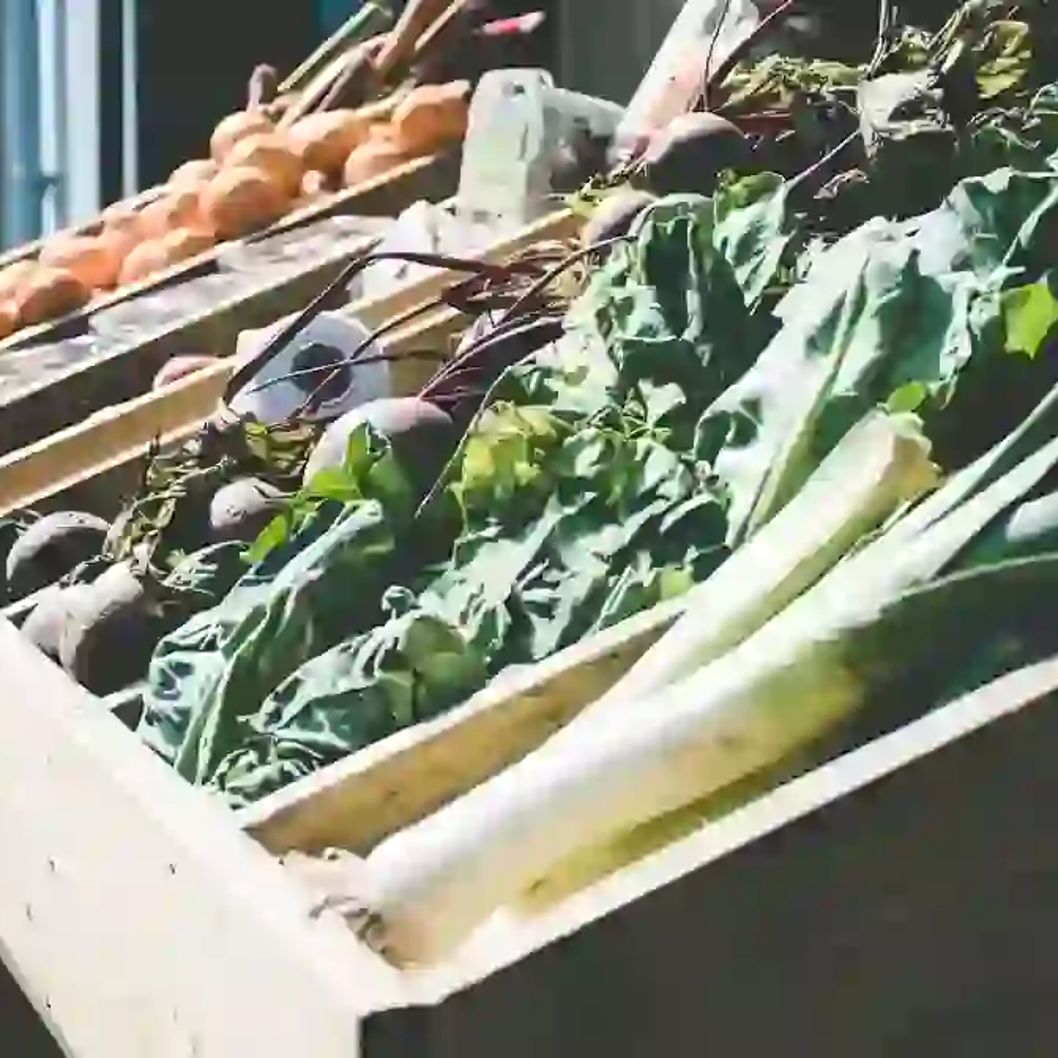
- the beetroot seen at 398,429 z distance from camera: 5.3 feet
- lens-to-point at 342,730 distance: 4.7 feet
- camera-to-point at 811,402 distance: 4.7 feet
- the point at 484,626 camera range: 4.8 feet
